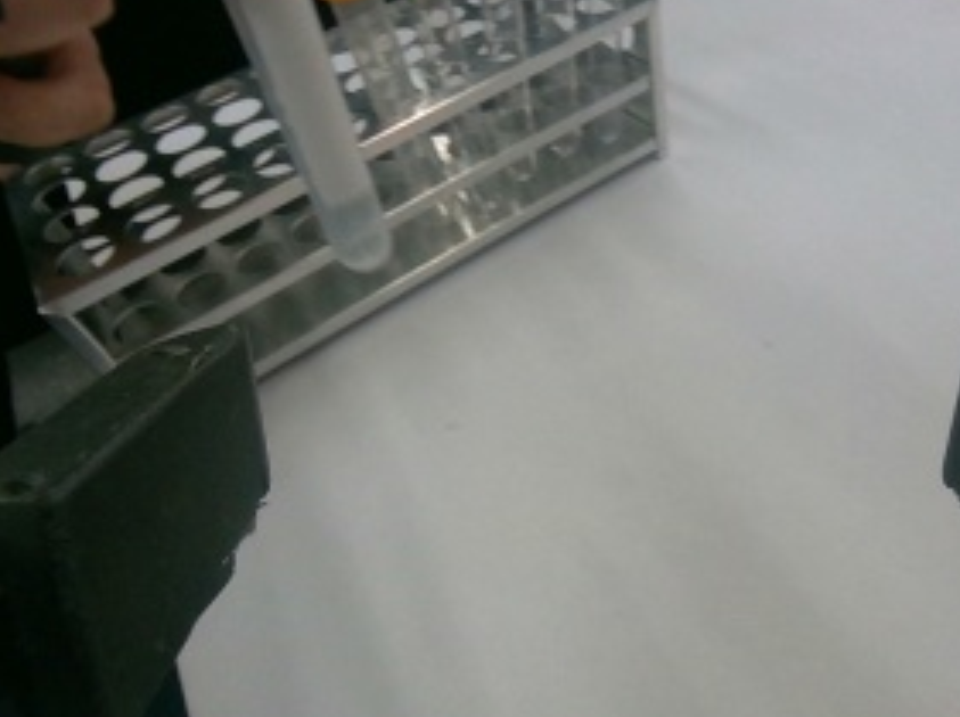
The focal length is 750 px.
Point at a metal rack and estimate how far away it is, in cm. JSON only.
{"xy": [421, 124], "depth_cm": 26.2}
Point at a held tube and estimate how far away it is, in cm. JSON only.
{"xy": [309, 110], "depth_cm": 14.3}
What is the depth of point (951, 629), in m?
0.186
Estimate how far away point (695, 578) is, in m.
0.207
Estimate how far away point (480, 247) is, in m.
0.308
